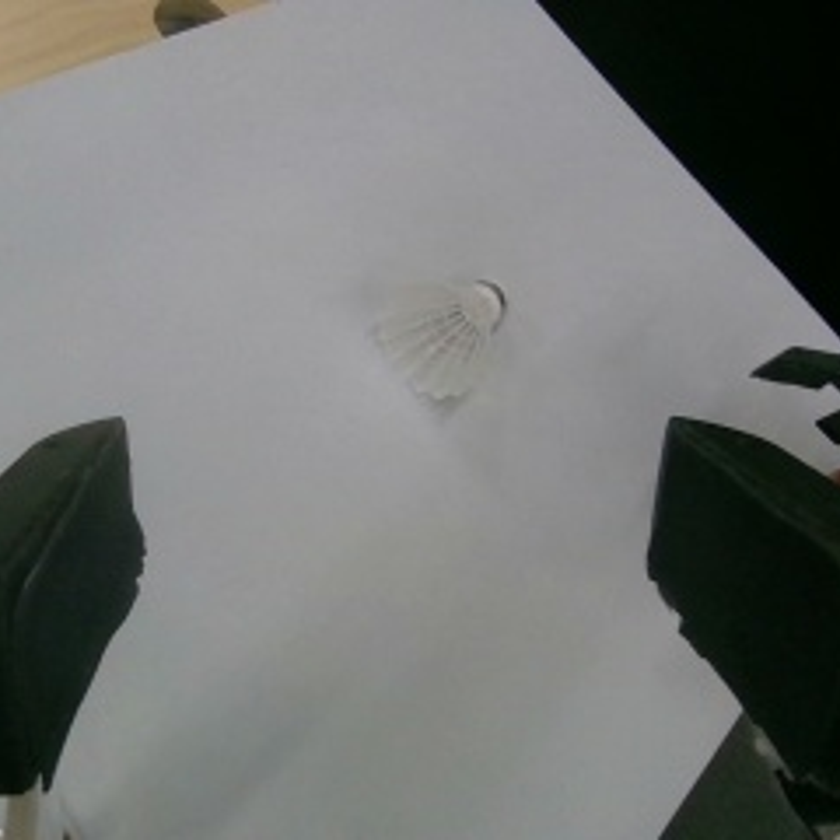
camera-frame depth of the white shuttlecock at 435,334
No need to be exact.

Around 430mm.

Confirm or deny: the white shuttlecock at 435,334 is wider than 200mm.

No.

